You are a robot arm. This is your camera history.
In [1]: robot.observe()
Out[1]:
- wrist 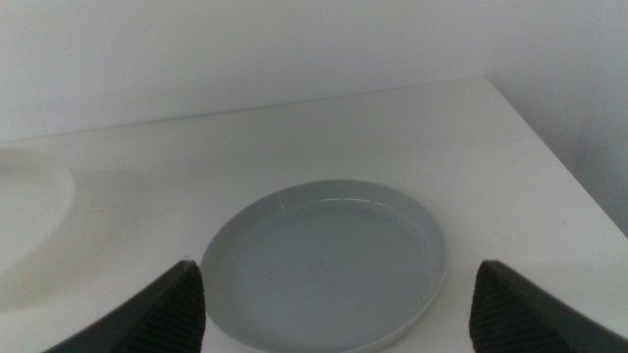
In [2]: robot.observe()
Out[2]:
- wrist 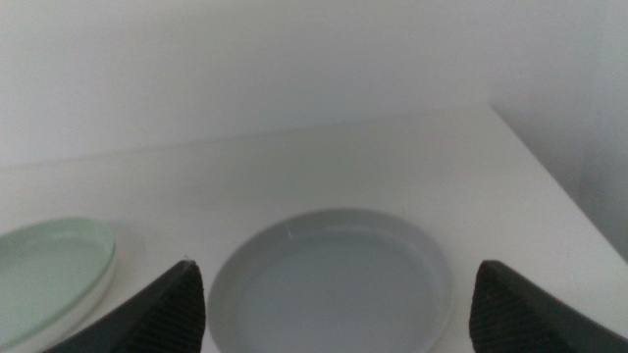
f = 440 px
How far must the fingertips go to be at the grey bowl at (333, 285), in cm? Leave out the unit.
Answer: 23.9
